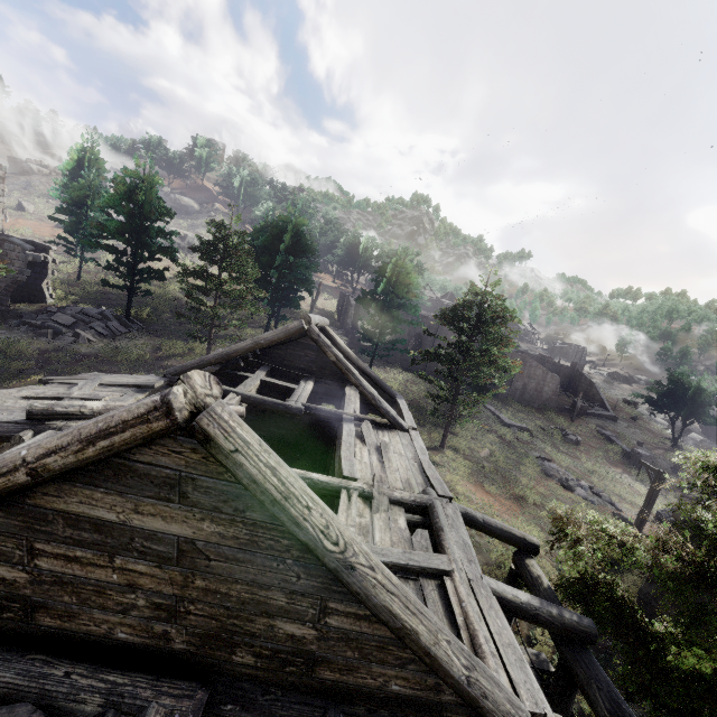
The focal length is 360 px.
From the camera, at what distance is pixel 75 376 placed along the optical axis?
38.1 ft

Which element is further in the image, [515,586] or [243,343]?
[243,343]

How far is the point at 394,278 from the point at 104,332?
20.9 meters

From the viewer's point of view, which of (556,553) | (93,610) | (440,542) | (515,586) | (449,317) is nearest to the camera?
(93,610)

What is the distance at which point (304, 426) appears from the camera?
18125mm

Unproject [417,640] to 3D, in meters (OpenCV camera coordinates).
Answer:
(0.62, 2.97, 3.77)

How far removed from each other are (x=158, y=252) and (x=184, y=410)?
27356mm

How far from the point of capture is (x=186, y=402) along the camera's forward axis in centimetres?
344

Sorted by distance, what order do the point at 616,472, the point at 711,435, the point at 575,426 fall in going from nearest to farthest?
the point at 616,472 < the point at 575,426 < the point at 711,435

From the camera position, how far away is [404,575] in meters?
6.38

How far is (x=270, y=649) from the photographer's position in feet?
12.6

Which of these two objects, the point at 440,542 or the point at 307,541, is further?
the point at 440,542

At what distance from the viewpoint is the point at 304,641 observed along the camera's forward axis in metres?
3.83

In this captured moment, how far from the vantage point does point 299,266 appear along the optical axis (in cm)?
3102

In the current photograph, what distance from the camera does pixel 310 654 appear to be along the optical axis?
152 inches

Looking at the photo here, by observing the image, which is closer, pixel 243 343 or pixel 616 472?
pixel 243 343

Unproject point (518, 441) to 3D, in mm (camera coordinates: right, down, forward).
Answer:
(13373, 6992, 30031)

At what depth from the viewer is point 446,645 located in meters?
3.90

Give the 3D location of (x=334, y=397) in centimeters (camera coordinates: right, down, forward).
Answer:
(-118, 190, 1759)

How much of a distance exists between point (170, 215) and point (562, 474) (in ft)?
111

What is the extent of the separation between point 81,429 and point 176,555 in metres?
1.54

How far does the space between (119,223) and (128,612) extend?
26.8 metres

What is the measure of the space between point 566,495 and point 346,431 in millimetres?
17627
